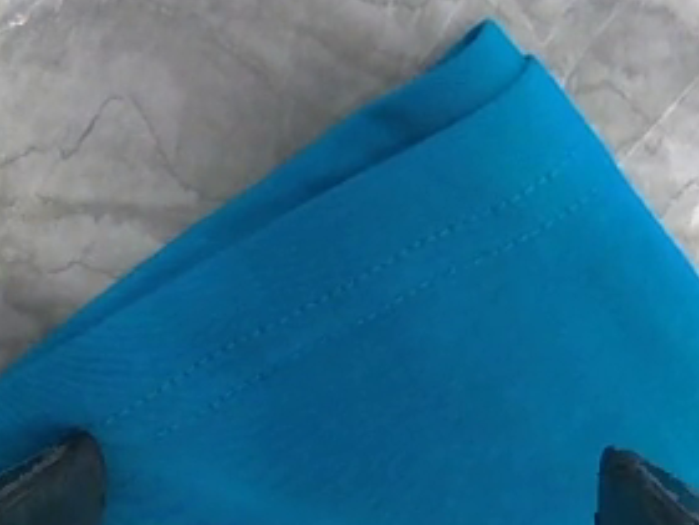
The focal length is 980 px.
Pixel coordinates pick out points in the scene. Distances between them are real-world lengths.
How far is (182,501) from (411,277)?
0.052m

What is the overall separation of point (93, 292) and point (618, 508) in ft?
0.271

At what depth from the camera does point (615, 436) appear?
0.168m

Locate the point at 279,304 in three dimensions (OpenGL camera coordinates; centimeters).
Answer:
(-1.1, -0.7, -15.1)

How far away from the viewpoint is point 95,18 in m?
0.138

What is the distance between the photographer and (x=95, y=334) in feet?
0.484

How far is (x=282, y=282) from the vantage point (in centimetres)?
15.1

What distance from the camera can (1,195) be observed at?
14.1cm

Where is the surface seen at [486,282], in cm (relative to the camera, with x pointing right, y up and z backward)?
(2.2, -0.3, -15.6)

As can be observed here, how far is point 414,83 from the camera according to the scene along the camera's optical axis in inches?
5.83

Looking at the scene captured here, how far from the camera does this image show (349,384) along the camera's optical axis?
156mm

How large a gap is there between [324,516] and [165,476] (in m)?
0.027

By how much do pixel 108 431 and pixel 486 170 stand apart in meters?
0.071

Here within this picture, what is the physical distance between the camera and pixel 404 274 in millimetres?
154

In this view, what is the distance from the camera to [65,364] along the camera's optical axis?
14.8 centimetres

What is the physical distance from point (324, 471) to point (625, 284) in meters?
0.059

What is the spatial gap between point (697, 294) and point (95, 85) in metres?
0.103

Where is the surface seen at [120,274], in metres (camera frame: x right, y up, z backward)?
(-0.034, -0.002, -0.147)
